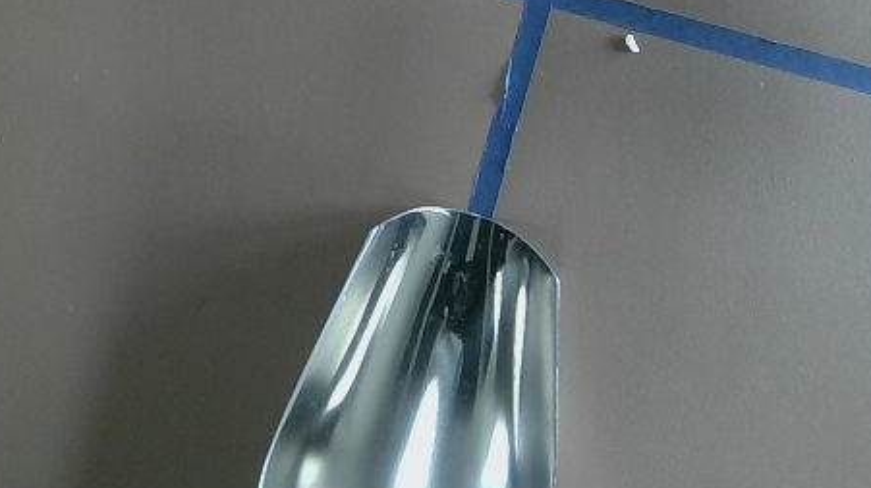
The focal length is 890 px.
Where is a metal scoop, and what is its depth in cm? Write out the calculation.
Position in the image: (412, 454)
Edges: (294, 392), (554, 396)
Size in the image = √((554 - 294)² + (396 - 392)²) = 260 px
Physical size ≈ 9.3 cm
Depth = focal length × physical size / size in the image = 890 × 9.3 / 260 = 31.8 cm
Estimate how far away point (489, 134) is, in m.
0.34
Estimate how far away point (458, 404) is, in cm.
31.2
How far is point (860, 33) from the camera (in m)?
0.34
